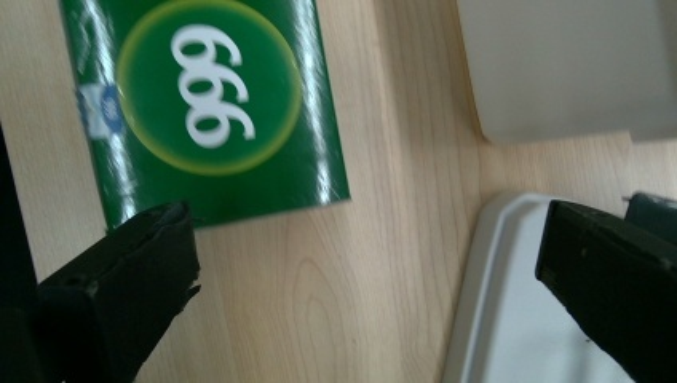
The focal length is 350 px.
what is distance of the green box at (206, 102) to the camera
Roughly 10.6cm from the viewpoint.
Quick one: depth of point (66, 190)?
That's 16.6cm.
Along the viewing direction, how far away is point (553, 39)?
Maybe 14.0cm.
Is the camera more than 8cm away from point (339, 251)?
Yes
